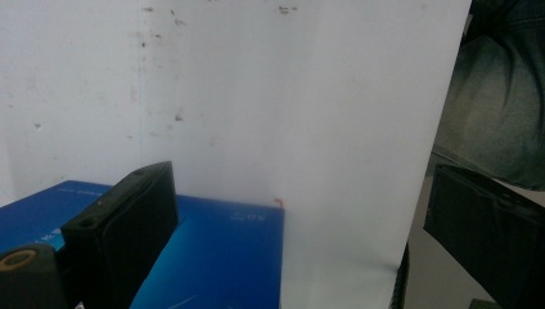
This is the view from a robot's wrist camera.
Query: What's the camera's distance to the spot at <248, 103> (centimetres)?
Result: Looks like 27.6 centimetres.
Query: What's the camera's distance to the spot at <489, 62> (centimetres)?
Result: Looks like 37.8 centimetres.
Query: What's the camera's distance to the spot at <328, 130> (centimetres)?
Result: Looks like 27.9 centimetres.
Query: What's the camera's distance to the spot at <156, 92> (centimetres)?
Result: Looks like 27.8 centimetres.
